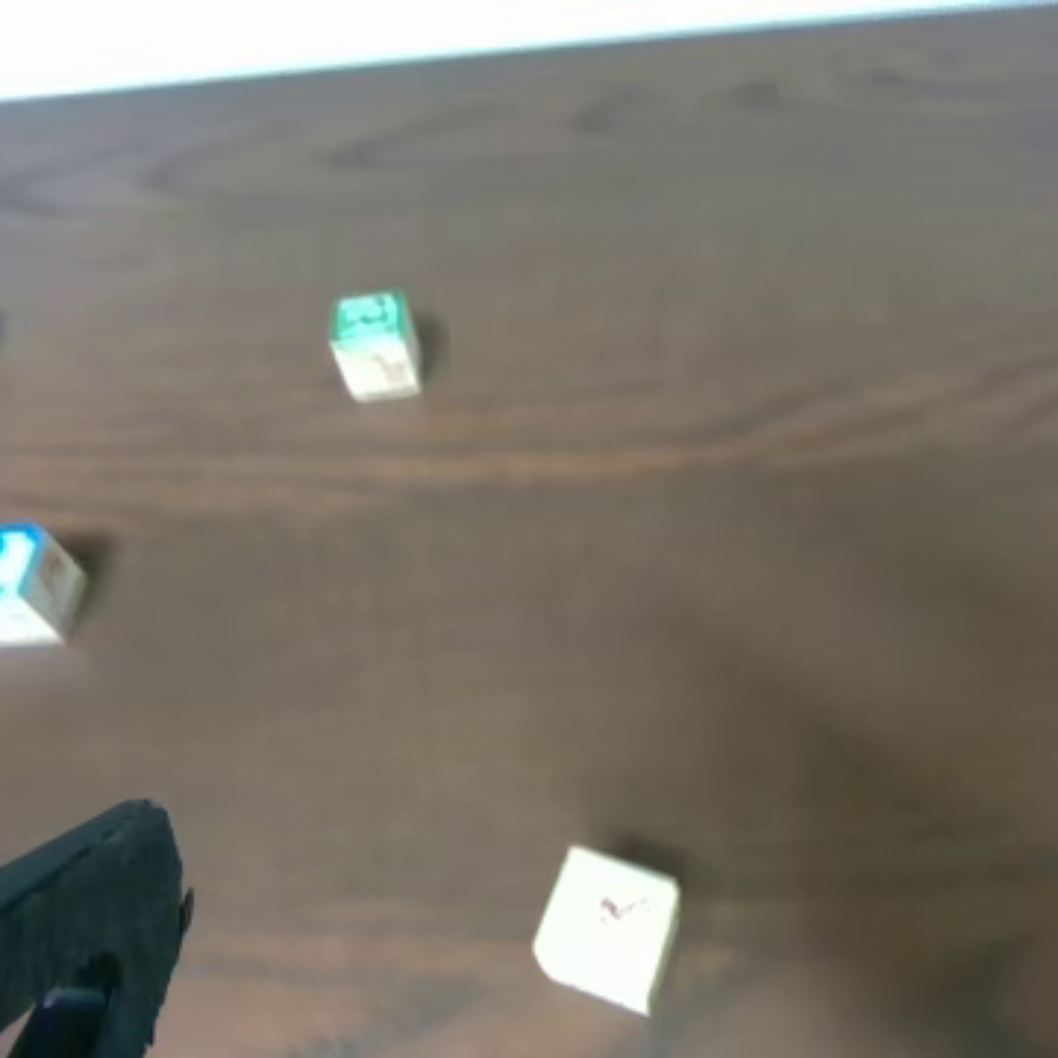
gripper aperture needed for the block at pixel [609, 927] (cm)? Leave out the unit.
Answer: 3.4
What depth would a depth sensor at the camera report for the block at pixel [609, 927] (cm)? Leave out the unit.
Answer: 25.0
